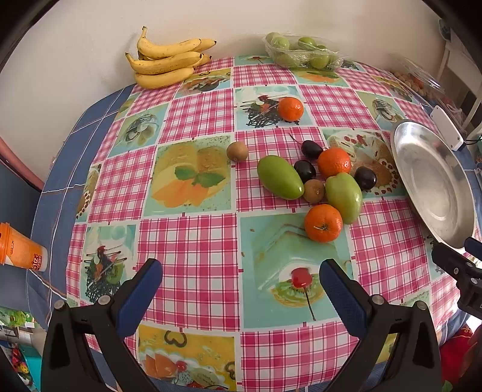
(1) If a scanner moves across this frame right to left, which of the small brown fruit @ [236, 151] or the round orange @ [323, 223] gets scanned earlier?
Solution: the round orange
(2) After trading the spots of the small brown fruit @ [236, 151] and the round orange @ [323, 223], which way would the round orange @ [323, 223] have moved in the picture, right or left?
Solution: left
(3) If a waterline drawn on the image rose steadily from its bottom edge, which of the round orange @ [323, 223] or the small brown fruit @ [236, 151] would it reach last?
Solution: the small brown fruit
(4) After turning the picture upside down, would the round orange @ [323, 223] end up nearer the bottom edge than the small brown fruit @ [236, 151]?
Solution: no
